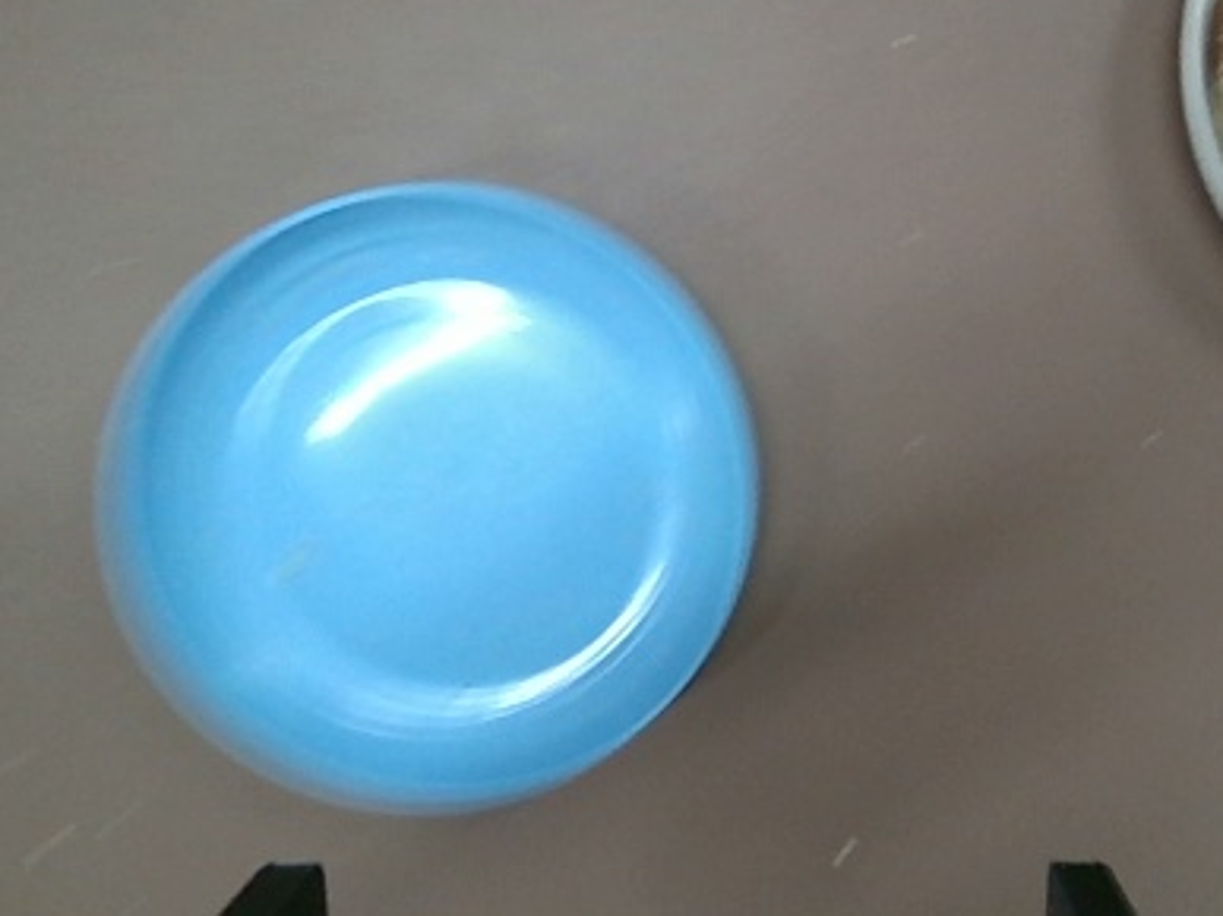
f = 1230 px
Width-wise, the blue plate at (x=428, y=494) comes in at 21.8 centimeters.
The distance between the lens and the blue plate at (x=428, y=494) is 40.7 centimeters.
